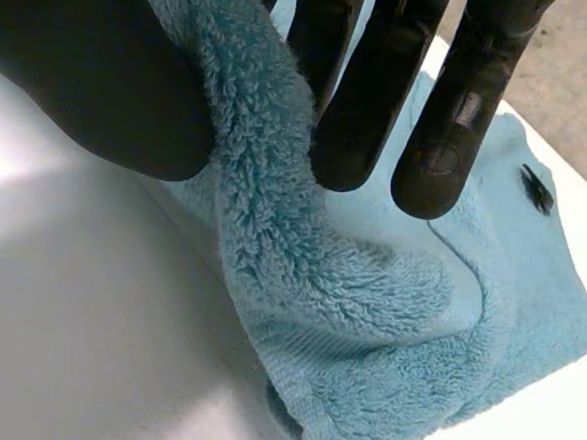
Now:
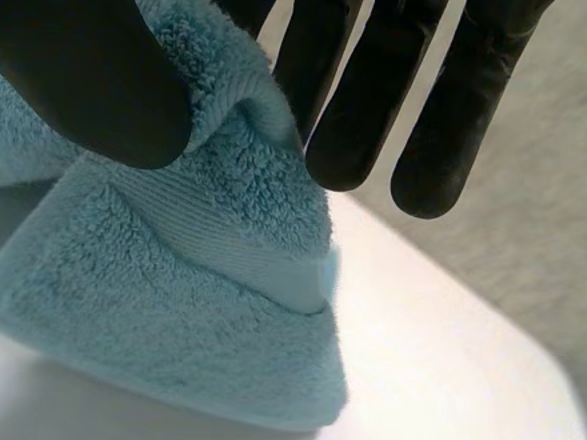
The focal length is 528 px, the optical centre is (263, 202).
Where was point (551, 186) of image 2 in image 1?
out of view
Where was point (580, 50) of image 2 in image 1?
out of view
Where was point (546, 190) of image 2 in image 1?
out of view
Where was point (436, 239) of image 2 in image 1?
out of view
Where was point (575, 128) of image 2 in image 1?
out of view
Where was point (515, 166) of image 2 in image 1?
out of view
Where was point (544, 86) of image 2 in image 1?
out of view
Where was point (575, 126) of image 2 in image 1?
out of view
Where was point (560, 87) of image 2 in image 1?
out of view
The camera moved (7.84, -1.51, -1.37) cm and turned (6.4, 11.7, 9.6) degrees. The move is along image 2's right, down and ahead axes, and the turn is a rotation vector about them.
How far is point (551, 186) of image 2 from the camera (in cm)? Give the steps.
Same point in image 1: out of view, so can't triangulate
Estimated depth ≈ 59.7 cm
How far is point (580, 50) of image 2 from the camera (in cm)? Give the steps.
Same point in image 1: out of view, so can't triangulate
Estimated depth ≈ 55.3 cm
